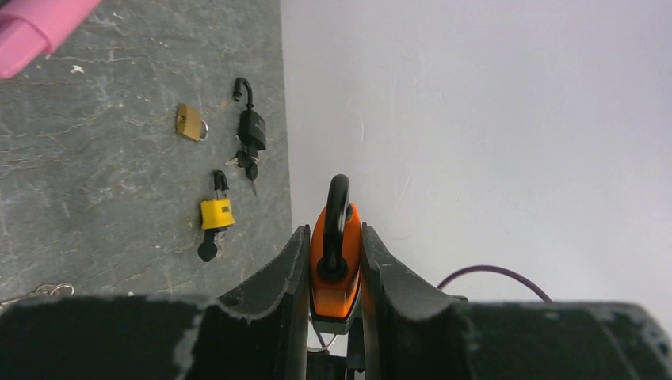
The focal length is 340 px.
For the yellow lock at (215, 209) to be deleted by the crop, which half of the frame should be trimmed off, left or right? left
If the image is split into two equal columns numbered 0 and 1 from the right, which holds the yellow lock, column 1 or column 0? column 1
